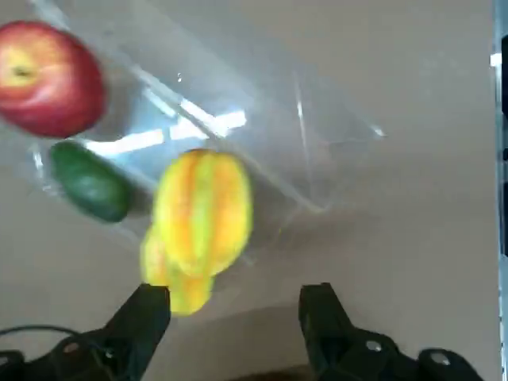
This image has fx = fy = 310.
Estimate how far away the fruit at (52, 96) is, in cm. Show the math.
Actual size ≈ 7.2 cm
Opposite edges: (52, 27), (52, 136)
Size in the image = 136 − 27 = 109 px
Depth = focal length × actual size / size in the image = 310 × 7.2 / 109 = 20.5 cm
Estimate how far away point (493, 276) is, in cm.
41.4
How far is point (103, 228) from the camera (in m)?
0.375
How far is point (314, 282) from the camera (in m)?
0.400
